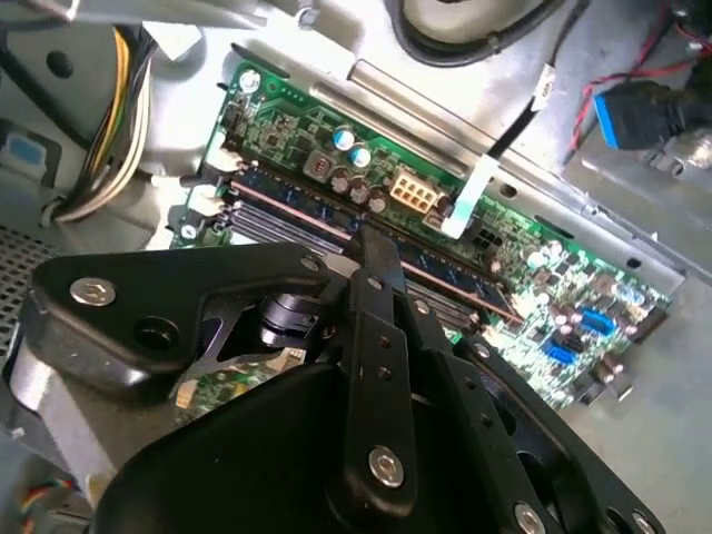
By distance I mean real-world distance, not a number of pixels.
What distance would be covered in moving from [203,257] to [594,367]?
23.7 cm

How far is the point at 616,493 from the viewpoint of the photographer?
8.3 centimetres

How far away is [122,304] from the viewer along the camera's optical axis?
7.0 cm

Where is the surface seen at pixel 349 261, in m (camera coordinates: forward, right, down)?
(0.136, -0.002, -0.001)

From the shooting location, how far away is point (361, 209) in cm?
18.9

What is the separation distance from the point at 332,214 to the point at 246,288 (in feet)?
0.30

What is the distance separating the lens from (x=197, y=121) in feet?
0.62

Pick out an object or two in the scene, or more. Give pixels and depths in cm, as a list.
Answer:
- ram (290, 204): 17.0 cm

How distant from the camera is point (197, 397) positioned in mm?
250

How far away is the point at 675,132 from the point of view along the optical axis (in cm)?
14.3

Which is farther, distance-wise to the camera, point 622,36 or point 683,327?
point 683,327

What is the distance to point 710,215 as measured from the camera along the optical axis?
5.16 inches

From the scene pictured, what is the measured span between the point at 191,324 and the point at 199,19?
0.207 ft

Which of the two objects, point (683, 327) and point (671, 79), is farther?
point (683, 327)

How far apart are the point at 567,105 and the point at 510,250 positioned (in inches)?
2.75

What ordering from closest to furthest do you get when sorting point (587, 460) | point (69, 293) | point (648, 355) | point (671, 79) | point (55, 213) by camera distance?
point (69, 293) < point (587, 460) < point (671, 79) < point (55, 213) < point (648, 355)

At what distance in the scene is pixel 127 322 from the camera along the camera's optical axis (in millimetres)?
68

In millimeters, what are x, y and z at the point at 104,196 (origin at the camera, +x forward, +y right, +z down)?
(184, -106, -30)
